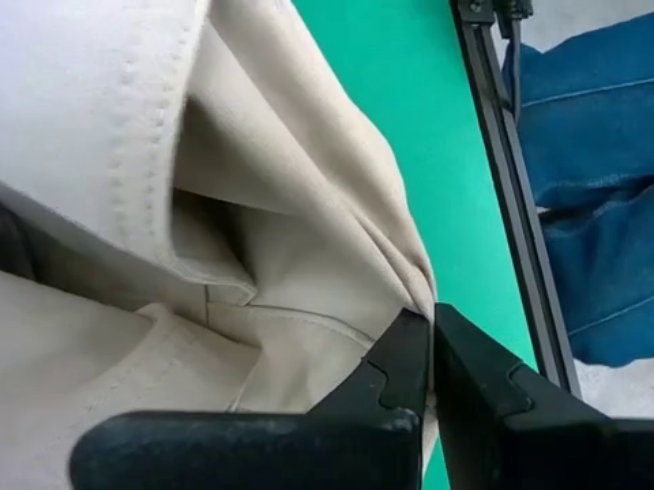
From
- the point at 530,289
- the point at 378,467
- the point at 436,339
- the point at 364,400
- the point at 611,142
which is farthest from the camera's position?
the point at 611,142

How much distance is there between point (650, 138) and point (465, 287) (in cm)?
47.5

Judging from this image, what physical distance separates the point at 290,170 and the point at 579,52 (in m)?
0.578

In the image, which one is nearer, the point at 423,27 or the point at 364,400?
the point at 364,400

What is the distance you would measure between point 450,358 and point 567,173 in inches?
21.86

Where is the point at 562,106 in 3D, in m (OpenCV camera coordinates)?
(0.283, -0.167, 0.504)

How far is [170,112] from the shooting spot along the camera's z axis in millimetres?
81

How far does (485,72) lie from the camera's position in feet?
0.848

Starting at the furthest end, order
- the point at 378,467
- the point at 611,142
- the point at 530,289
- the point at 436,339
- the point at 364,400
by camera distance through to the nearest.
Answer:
the point at 611,142 > the point at 530,289 > the point at 436,339 > the point at 364,400 > the point at 378,467

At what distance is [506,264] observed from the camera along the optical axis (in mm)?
237

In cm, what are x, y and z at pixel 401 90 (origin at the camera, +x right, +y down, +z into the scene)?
(4.2, -8.5, 24.2)

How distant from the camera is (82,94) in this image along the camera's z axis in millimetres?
84

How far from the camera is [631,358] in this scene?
0.559 m

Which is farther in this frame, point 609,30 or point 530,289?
point 609,30

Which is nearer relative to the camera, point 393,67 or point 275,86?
point 275,86

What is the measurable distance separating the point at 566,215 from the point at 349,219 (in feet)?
1.982

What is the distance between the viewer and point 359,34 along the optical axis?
0.794 ft

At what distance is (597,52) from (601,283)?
29.3cm

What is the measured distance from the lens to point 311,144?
0.318 feet

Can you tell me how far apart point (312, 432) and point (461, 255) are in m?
0.210

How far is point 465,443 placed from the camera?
69mm

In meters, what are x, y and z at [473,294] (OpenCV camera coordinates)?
(0.078, 0.027, 0.229)

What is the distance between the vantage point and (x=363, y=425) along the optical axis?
0.034 metres
